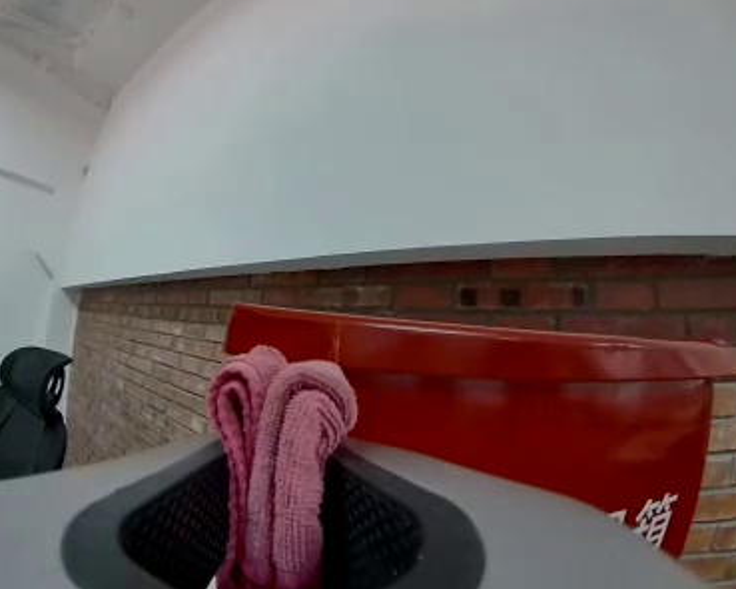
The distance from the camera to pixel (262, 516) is 7.2 centimetres.
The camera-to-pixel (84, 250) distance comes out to 121.0 centimetres.
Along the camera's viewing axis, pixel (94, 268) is 108.7 centimetres out.
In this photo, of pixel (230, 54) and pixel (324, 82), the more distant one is pixel (230, 54).
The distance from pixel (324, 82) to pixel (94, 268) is 137.6 centimetres.
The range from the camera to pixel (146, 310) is 103.0 centimetres.
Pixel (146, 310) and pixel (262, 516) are 130.3 centimetres apart.
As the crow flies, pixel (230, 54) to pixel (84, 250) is 133.9 centimetres.
